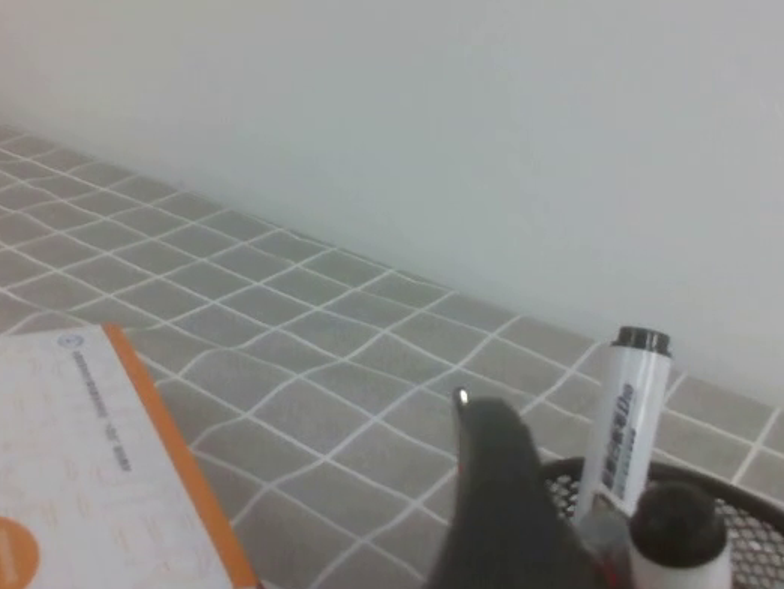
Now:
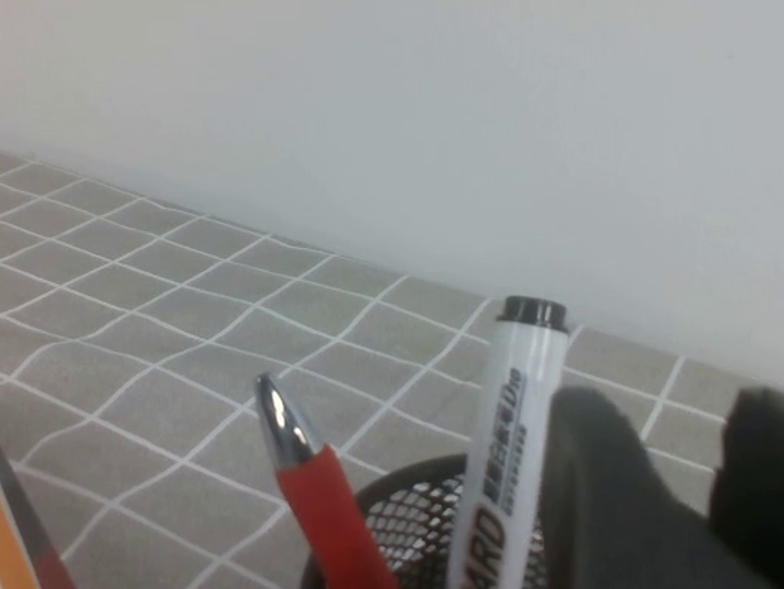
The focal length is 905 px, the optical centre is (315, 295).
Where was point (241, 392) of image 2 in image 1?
[373, 405]
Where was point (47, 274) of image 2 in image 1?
[202, 290]
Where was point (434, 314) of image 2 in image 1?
[546, 352]
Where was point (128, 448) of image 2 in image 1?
[279, 442]
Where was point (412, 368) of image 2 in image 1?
[526, 398]
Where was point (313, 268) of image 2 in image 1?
[435, 302]
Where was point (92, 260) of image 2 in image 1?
[239, 281]
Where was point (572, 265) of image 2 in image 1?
[679, 316]
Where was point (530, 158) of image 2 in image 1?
[646, 217]
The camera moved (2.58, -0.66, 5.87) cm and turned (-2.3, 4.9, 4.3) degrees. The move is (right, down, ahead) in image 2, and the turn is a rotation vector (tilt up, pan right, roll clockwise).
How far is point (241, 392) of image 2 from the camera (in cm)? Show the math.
Match in image 1: (373, 405)
Lens distortion: small
Corrected for the turn = (373, 405) rotated by (2.3, -4.9, -4.3) degrees = (302, 366)
Disparity in x = 302 - 241 = 61 px
Pixels from centre = 302 - 315 = -13 px
Depth = (focal length · move right - pixels from centre · move ahead) / disparity = (905 · 2.58 - (-13) · 5.87) / 61 = (2334.9 - (-76.31)) / 61 = 2411.21 / 61 = 39.5 cm
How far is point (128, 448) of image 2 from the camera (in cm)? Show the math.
Match in image 1: (279, 442)
Lens distortion: small
Corrected for the turn = (279, 442) rotated by (2.3, -4.9, -4.3) degrees = (211, 411)
Disparity in x = 211 - 128 = 83 px
Pixels from centre = 211 - 315 = -104 px
Depth = (focal length · move right - pixels from centre · move ahead) / disparity = (905 · 2.58 - (-104) · 5.87) / 83 = (2334.9 - (-610.48)) / 83 = 2945.38 / 83 = 35.5 cm
